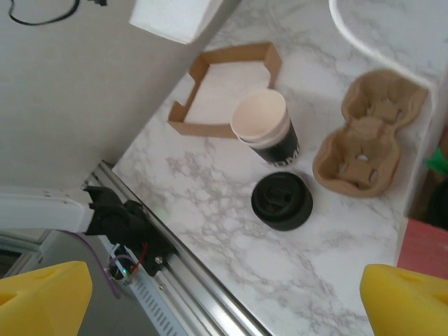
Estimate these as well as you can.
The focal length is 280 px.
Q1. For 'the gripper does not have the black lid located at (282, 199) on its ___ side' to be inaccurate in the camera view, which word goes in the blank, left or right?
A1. right

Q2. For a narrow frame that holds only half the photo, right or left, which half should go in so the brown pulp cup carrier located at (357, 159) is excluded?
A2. left

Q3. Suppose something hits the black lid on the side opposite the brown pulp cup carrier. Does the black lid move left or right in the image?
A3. right

